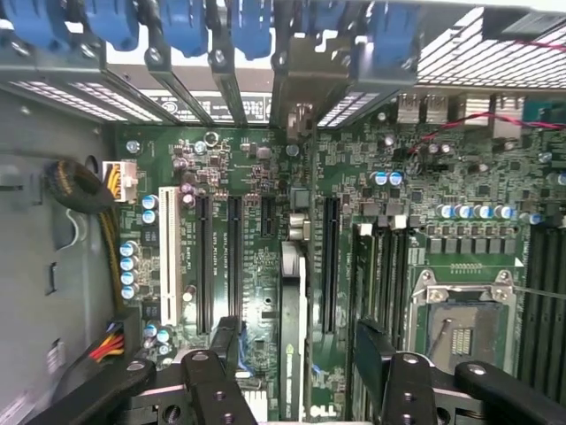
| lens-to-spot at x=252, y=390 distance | 9.2 in. |
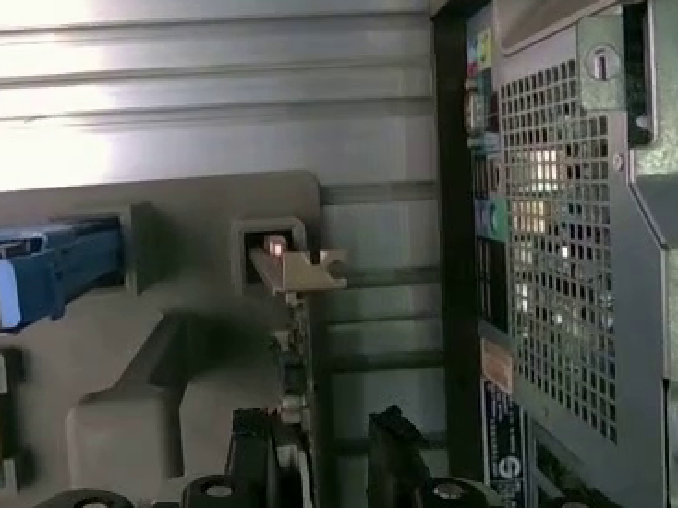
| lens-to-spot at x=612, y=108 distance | 7.5 in. |
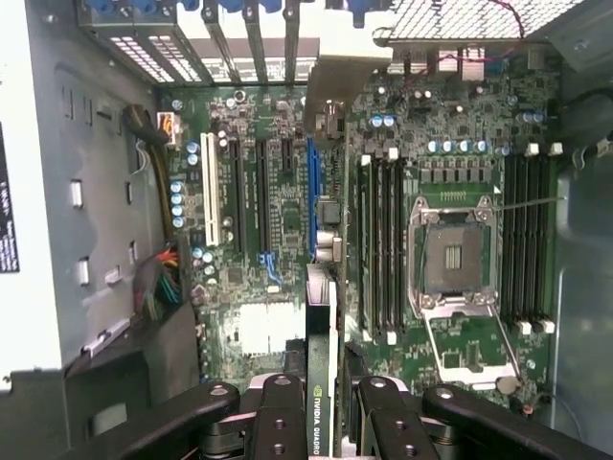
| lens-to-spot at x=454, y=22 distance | 9.3 in. |
